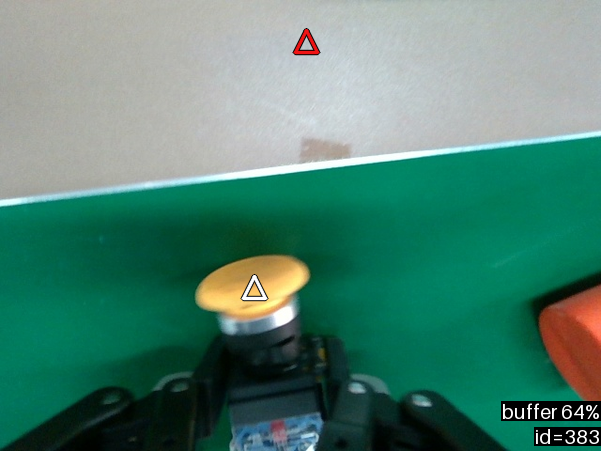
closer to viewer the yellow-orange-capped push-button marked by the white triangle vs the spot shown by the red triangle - the yellow-orange-capped push-button marked by the white triangle
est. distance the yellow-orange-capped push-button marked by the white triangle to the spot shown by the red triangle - 5.7 inches
